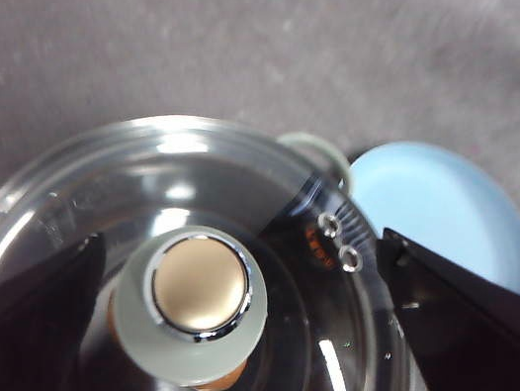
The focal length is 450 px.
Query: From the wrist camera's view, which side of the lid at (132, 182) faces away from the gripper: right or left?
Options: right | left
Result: left
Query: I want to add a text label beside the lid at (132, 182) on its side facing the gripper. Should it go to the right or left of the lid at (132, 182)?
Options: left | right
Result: right
